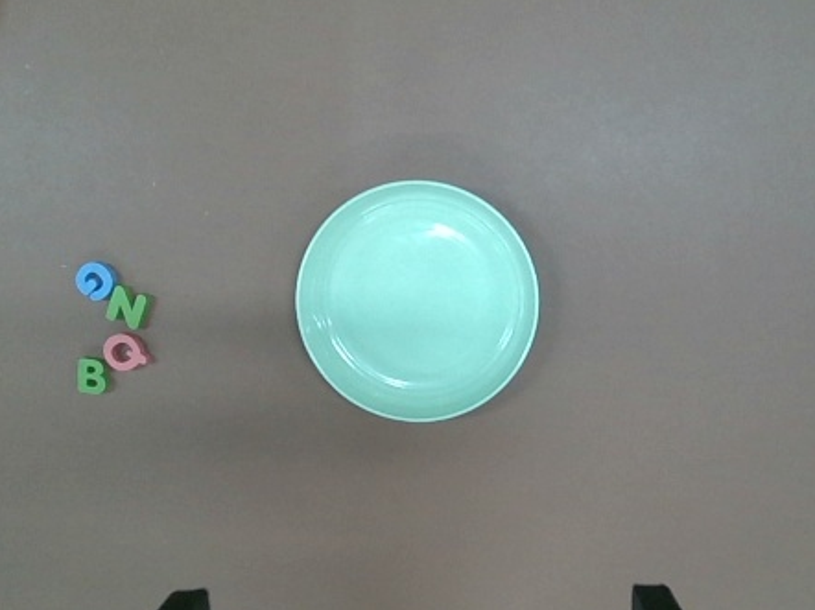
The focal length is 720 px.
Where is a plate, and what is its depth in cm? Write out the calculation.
Pixel: (417, 282)
Opposite edges: (297, 301), (537, 301)
Apparent size = 537 − 297 = 240 px
Physical size ≈ 19.6 cm
Distance from the camera = focal length × physical size / apparent size = 720 × 19.6 / 240 = 58.8 cm
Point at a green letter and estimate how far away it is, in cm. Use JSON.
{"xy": [135, 308], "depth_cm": 60.9}
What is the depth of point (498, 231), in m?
0.58
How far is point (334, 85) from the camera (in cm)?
57.9
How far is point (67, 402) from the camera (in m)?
0.63
